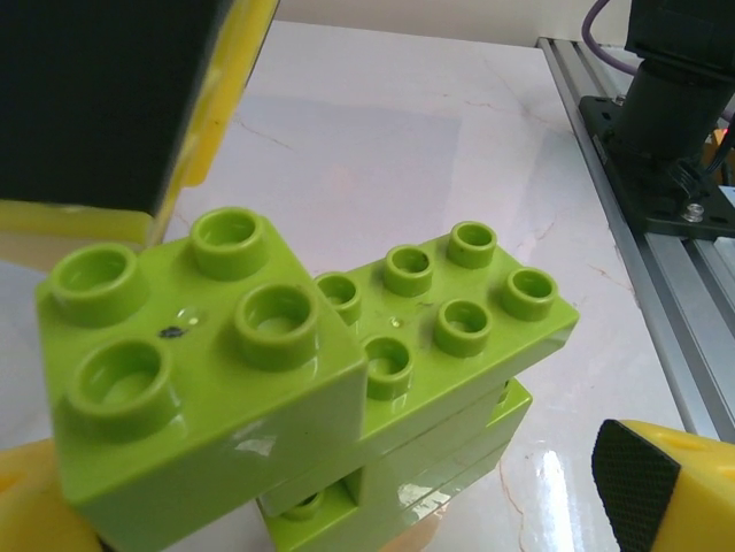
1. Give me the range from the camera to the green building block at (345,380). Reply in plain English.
The green building block at (345,380) sits 0.060 m from the camera.
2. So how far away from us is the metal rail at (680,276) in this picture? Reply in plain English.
The estimated depth of the metal rail at (680,276) from the camera is 0.255 m.
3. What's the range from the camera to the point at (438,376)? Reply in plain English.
From where the picture was taken, the point at (438,376) is about 0.083 m away.
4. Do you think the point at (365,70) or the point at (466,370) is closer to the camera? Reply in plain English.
In the comparison between the point at (365,70) and the point at (466,370), the closer to the camera is the point at (466,370).
